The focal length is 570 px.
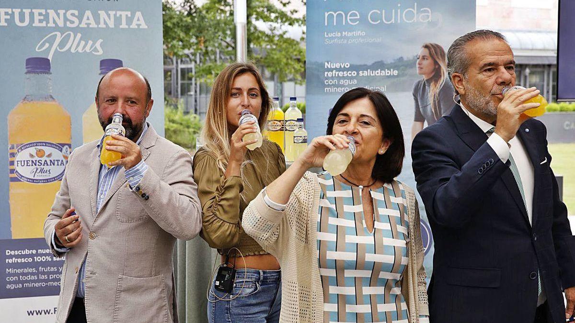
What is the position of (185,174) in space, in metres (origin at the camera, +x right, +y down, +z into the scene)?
(-0.38, 0.05, 2.10)

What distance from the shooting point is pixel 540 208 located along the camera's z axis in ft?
6.29

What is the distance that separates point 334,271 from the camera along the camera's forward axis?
1759 mm

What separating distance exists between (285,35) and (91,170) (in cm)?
674

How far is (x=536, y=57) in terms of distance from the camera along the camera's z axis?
10.8 meters

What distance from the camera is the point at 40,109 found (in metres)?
3.21

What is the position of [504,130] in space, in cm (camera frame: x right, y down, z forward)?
(66, -9, 173)

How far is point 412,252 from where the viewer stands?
73.7 inches

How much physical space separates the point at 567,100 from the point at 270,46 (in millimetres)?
5564

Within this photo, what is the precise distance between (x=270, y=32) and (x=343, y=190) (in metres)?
6.90

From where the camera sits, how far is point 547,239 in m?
1.93

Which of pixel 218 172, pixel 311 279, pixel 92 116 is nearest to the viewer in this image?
pixel 311 279

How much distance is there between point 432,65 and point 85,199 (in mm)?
2403

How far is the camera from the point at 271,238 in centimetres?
174

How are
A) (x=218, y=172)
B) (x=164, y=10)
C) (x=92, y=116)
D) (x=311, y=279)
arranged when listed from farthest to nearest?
(x=164, y=10)
(x=92, y=116)
(x=218, y=172)
(x=311, y=279)

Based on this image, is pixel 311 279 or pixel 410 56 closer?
pixel 311 279

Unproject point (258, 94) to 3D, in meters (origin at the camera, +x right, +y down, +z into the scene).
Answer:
(-0.13, -0.28, 2.42)

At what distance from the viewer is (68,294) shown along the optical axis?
2.03m

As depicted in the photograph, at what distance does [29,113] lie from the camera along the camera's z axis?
10.4 feet

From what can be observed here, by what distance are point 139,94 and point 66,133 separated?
1.38m

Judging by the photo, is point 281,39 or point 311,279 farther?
point 281,39

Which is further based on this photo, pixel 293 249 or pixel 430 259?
pixel 430 259

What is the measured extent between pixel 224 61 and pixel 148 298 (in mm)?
6877
